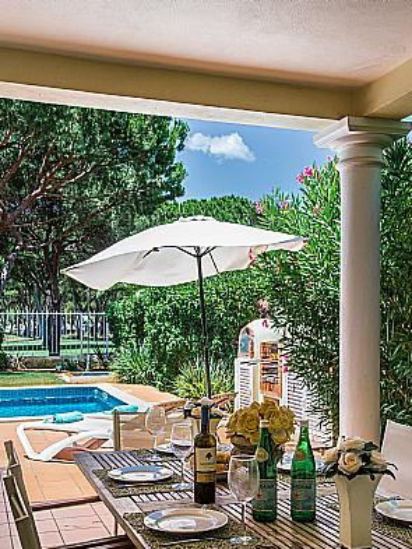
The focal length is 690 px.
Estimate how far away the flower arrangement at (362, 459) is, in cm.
183.9
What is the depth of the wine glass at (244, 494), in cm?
192.1
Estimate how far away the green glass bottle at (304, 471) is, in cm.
208.6
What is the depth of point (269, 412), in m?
2.277
